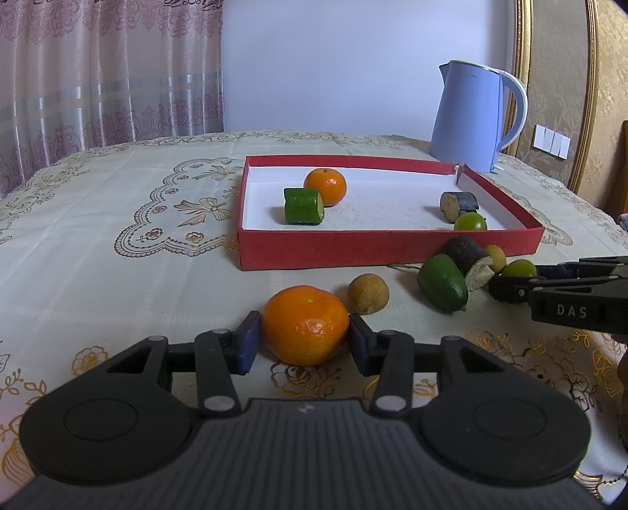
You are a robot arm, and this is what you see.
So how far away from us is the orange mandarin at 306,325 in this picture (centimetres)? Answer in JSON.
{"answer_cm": 12.6}
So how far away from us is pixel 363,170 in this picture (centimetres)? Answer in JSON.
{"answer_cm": 37.3}
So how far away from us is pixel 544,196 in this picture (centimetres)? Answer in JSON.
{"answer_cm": 45.2}
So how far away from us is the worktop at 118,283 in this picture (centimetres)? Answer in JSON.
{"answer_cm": 18.8}
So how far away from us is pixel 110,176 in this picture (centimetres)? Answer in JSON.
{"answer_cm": 38.5}
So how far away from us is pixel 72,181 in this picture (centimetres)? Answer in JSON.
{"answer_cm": 37.7}
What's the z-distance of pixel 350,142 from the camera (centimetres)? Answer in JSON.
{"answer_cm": 59.5}
